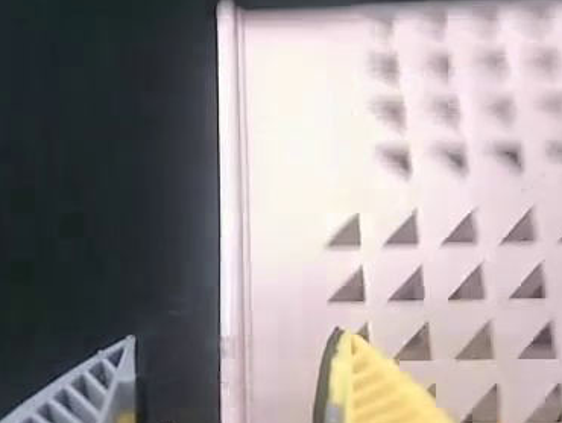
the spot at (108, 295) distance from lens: 25.8 cm
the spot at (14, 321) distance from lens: 25.1 cm
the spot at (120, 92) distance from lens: 29.7 cm
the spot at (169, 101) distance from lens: 29.7 cm
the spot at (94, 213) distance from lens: 27.1 cm
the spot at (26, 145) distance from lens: 28.3 cm
